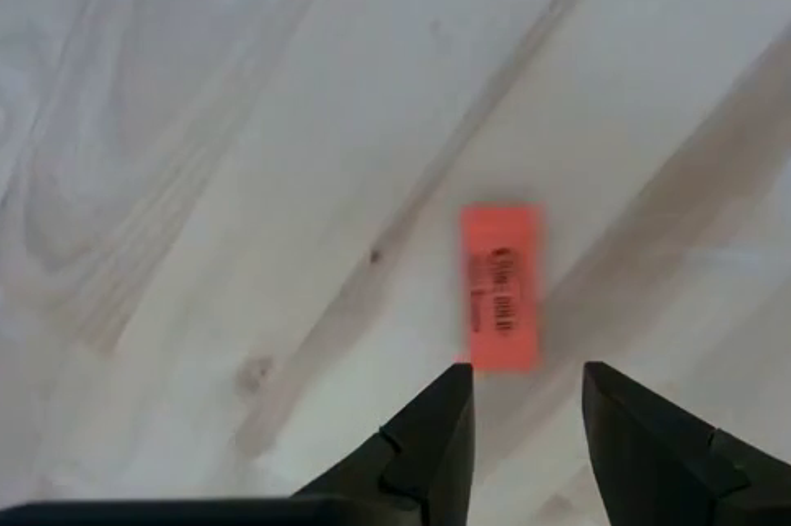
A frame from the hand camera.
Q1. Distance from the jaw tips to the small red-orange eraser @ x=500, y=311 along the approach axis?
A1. 3.8 cm

